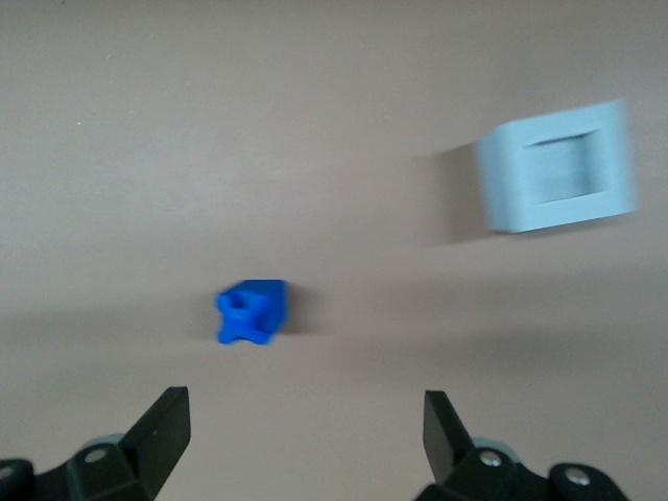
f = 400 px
Looking through the camera, the spot at [182, 267] is about 429mm away.
In this image, the depth of the spot at [39, 21] is roughly 418mm.
The range from the camera to the spot at [498, 109] is 401mm.
Looking through the camera, the spot at [288, 434] is about 437mm away.
